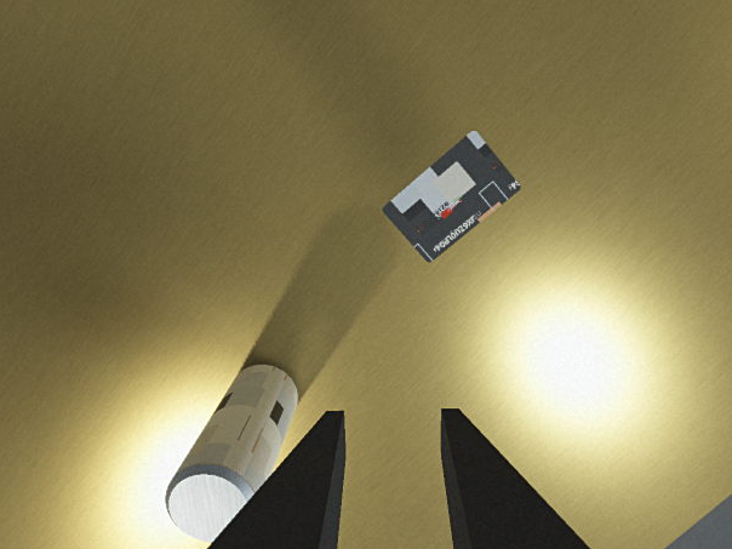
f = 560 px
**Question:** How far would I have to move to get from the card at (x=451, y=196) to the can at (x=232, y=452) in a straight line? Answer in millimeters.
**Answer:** approximately 220 mm

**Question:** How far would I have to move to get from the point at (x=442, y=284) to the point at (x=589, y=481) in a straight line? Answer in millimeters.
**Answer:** approximately 209 mm

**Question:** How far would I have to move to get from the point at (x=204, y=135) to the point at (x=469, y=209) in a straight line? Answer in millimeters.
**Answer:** approximately 194 mm

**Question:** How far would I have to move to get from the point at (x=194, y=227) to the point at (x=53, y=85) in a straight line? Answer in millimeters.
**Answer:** approximately 133 mm

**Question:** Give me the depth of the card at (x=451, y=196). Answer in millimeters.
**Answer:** approximately 396 mm

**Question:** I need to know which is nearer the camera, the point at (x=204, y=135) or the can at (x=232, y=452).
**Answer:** the can at (x=232, y=452)

